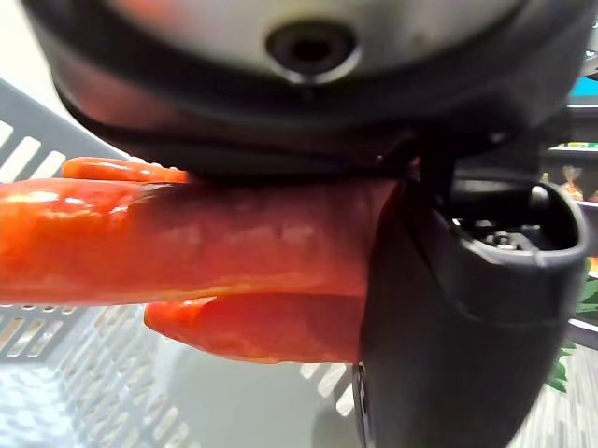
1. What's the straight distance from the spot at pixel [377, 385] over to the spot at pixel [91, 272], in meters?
0.073 m
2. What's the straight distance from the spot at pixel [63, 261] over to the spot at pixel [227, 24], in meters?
0.065 m
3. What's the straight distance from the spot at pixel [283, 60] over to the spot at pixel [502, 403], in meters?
0.069 m
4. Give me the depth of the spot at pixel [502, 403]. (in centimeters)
4.9 cm
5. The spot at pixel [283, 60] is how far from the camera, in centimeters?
4.4 cm
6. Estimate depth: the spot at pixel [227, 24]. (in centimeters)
3.8 cm
